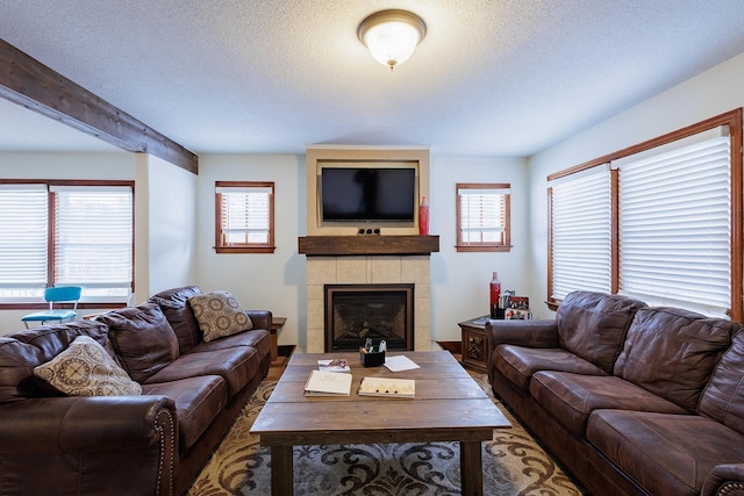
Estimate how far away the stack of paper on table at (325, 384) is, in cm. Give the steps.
Opposite edges: (306, 382), (351, 386)
Physical size ≈ 26.8 cm
Size in pixels = √((351 − 306)² + (386 − 382)²) = 45 px
Focal length ≈ 340 px
Depth = focal length × physical size ÷ size in pixels = 340 × 26.8 ÷ 45 = 202.5 cm
